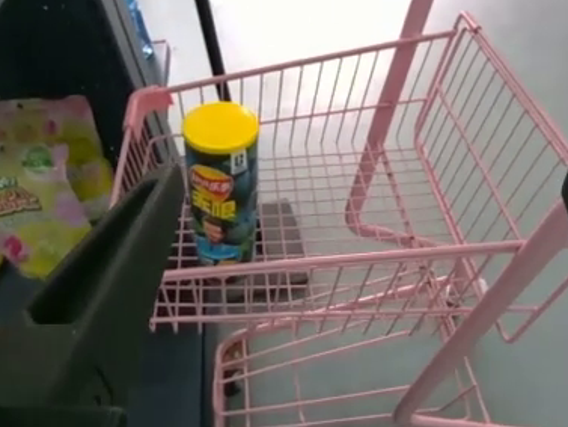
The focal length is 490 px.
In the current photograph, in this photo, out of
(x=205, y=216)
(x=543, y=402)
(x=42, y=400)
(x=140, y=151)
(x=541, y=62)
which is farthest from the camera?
(x=541, y=62)

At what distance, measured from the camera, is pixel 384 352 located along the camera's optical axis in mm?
1095

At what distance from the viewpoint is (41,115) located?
2.247 ft

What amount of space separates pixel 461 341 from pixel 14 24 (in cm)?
70.1

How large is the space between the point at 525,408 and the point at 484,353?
13.4 centimetres

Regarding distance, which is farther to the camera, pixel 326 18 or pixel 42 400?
pixel 326 18

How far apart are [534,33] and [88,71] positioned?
1.943 m

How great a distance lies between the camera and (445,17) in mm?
2138

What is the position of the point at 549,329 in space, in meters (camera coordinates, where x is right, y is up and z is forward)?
(0.606, -0.267, 1.084)

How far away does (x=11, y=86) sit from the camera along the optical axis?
757 mm

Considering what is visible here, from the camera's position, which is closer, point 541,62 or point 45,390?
point 45,390

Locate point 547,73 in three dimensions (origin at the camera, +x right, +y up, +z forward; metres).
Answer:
(1.027, 0.546, 1.819)

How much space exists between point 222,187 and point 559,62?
1.907 metres

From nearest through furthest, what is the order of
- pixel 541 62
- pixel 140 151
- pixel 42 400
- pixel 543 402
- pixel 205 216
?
pixel 42 400 < pixel 205 216 < pixel 140 151 < pixel 543 402 < pixel 541 62

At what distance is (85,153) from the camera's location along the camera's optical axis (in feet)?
2.377

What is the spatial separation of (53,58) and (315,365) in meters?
0.773

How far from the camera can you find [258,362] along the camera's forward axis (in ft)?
3.575

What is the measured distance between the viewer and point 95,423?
68mm

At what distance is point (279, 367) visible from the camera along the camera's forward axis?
1.075 meters

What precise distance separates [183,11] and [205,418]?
1876mm

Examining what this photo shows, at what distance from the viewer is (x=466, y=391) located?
3.265ft

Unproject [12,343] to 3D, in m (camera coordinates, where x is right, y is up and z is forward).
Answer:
(-0.040, -0.019, 0.077)

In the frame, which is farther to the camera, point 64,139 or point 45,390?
point 64,139
